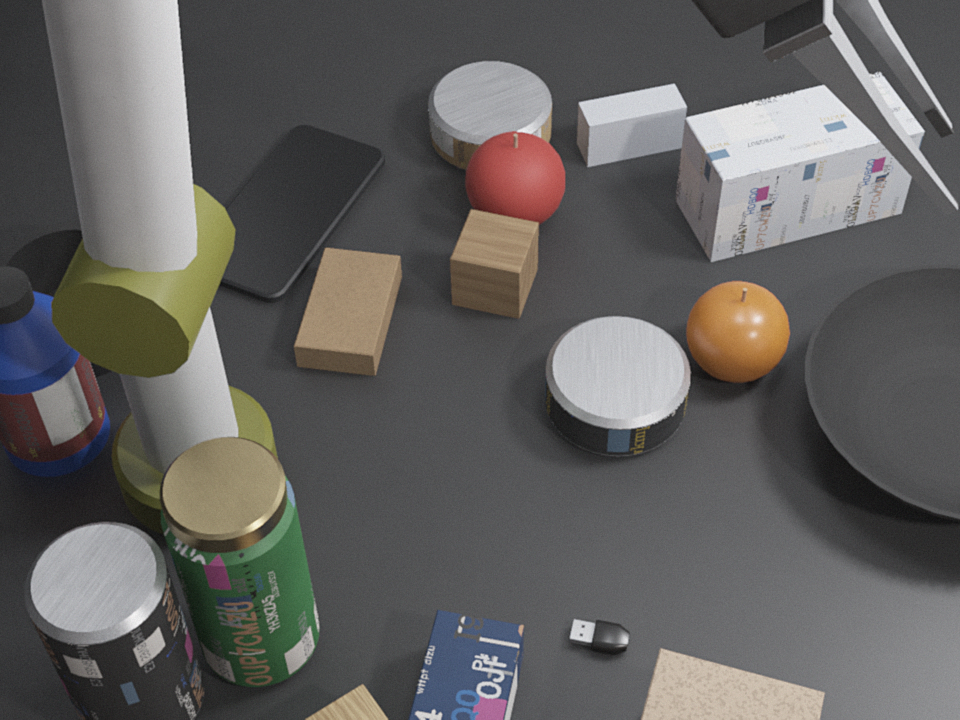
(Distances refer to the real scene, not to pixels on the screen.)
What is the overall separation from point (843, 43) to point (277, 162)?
584 millimetres

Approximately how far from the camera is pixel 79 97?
2.098 feet

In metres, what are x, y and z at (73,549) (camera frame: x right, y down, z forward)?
(-0.192, 0.089, 0.724)

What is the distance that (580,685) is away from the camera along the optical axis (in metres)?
0.809

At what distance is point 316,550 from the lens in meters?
0.864

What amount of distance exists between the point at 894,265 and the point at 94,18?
57.9cm

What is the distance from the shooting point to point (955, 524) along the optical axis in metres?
0.868

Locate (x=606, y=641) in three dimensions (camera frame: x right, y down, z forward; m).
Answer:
(0.067, 0.150, 0.815)

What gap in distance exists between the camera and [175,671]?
75.3cm

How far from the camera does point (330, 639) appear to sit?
829mm

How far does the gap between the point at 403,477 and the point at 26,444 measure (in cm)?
21.6

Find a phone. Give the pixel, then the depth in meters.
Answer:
(295, 208), 1.025 meters

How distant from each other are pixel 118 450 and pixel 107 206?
22.0cm

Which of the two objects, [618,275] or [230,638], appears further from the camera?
[618,275]

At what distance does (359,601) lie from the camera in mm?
843

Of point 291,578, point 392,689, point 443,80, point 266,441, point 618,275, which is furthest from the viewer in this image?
point 443,80

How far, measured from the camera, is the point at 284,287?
0.980 m

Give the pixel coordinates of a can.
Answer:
(114, 625)

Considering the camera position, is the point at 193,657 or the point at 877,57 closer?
the point at 193,657
